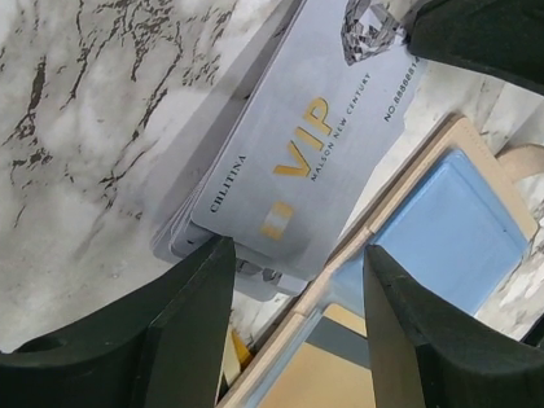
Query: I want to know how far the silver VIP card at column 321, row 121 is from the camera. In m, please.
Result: approximately 0.162 m
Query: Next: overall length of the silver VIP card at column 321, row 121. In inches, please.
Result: approximately 3.5 in
